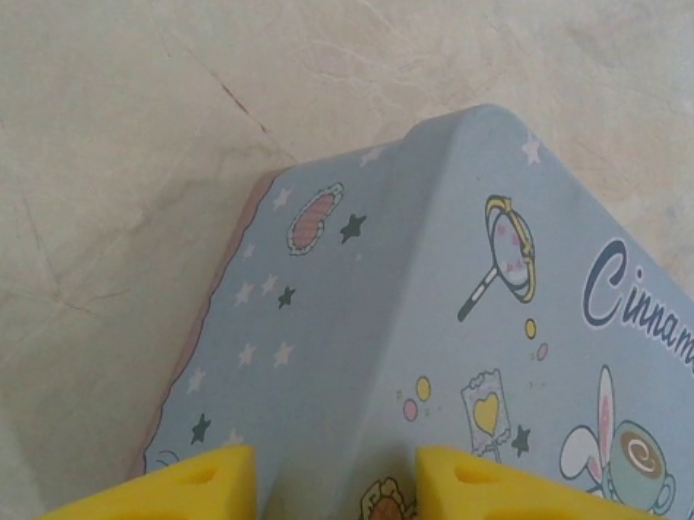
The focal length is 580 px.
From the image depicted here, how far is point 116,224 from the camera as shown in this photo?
5.31 inches

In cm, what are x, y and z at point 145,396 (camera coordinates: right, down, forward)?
(-5.0, 3.4, 13.9)

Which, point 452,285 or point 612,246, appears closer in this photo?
point 452,285

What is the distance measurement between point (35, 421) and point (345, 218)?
0.269ft

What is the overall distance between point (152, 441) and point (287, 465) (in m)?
0.059

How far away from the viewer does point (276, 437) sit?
9.7 centimetres

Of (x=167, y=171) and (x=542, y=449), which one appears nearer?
(x=542, y=449)

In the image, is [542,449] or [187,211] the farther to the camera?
[187,211]

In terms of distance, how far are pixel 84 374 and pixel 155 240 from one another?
36 mm

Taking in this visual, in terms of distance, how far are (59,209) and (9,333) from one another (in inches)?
1.14

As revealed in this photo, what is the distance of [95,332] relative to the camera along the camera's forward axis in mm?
132

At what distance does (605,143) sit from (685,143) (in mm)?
97

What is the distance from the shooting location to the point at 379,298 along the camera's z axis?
3.69 inches

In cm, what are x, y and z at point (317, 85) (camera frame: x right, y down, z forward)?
(-0.9, -5.3, 17.3)

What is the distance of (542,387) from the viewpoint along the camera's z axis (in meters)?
0.113

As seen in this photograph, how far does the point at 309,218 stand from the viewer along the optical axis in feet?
0.412

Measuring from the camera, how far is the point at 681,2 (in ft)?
1.114

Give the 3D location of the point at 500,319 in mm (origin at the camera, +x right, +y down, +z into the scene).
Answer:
(28, 11, 104)

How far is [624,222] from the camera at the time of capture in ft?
0.967

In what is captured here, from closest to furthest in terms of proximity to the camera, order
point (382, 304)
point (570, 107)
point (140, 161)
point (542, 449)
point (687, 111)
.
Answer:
1. point (382, 304)
2. point (542, 449)
3. point (140, 161)
4. point (570, 107)
5. point (687, 111)

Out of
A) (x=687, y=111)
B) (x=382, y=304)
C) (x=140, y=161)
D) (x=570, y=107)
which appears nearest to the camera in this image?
(x=382, y=304)

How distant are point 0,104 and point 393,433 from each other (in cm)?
10.6

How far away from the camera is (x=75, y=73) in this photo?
0.129 meters
